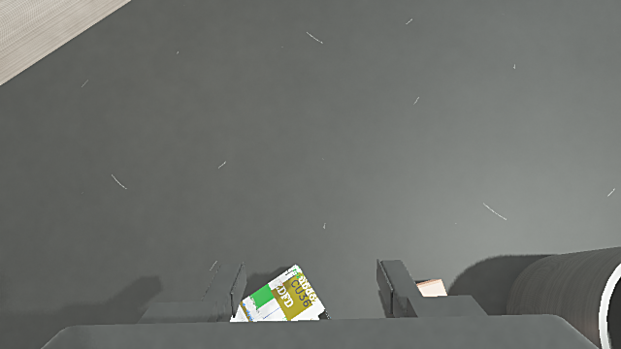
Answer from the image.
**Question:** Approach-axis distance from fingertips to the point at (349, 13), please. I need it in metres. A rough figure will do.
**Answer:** 0.20

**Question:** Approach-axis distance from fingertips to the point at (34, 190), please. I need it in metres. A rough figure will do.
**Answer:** 0.14

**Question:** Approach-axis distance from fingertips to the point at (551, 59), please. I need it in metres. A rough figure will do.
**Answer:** 0.16

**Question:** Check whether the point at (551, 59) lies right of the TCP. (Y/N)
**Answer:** Y

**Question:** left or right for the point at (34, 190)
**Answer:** left

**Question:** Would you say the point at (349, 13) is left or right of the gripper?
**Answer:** right

